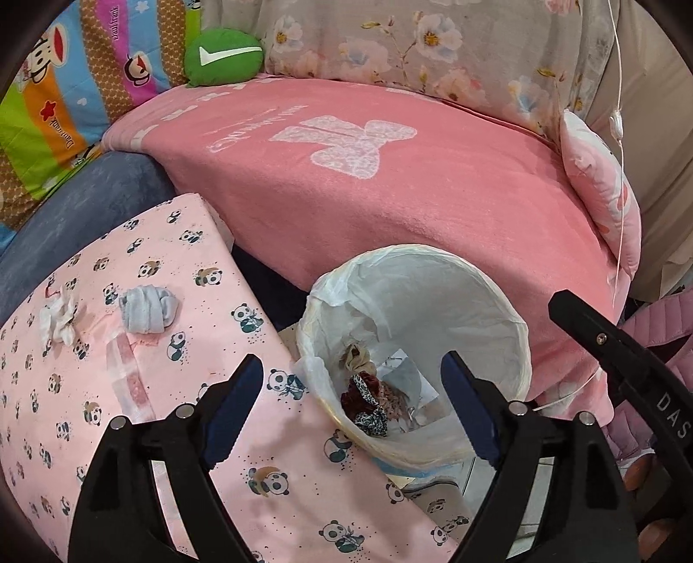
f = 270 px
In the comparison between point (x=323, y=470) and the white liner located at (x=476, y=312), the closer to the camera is point (x=323, y=470).
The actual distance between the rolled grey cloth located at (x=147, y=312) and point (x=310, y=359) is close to 0.170 m.
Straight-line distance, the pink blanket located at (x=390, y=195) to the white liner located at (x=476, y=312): 0.193 m.
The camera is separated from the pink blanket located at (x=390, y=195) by 0.338 m.
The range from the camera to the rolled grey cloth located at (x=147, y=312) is 0.203 m.
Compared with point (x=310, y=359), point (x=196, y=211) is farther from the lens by 0.131 m.
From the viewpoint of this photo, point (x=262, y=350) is 0.238 m away.
